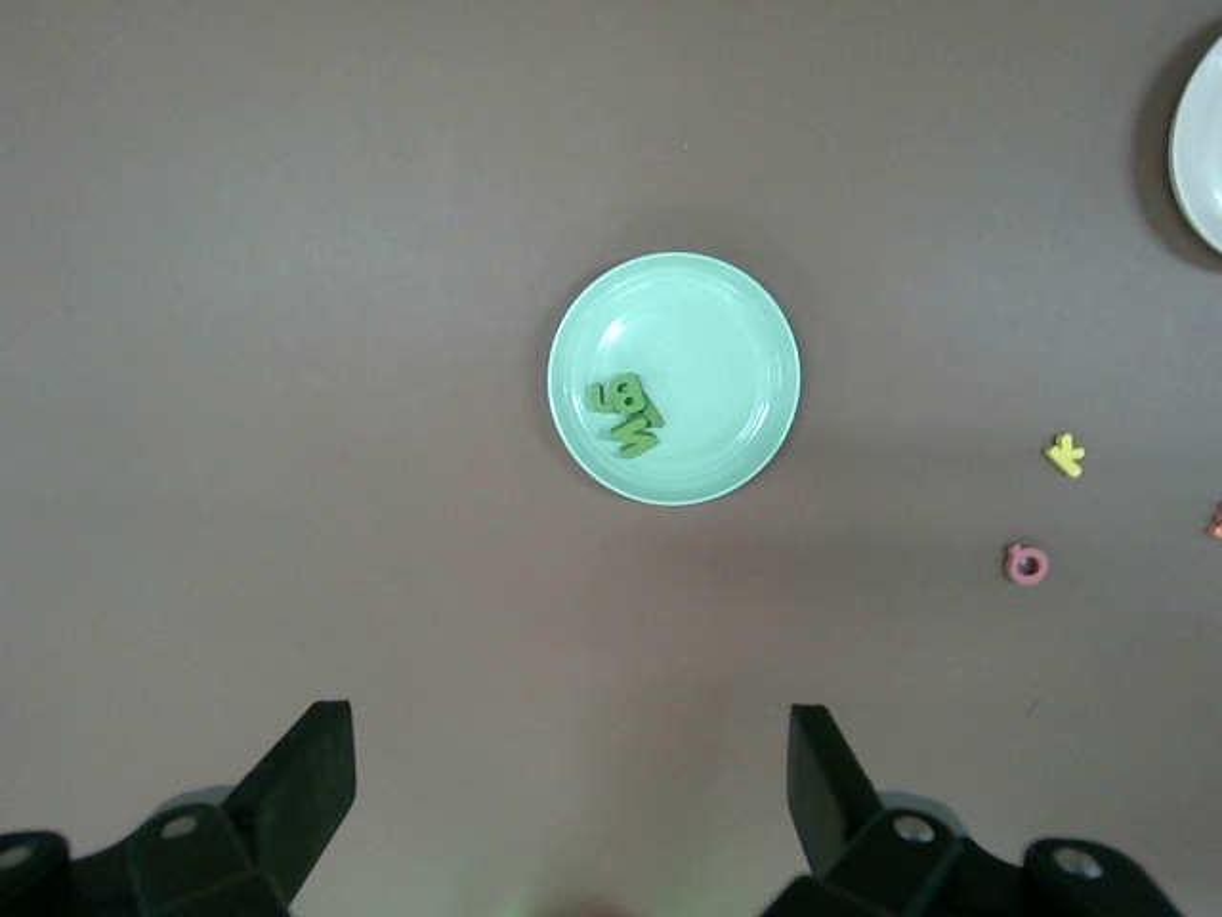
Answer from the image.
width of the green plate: 19.9cm.
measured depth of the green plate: 60.1cm.
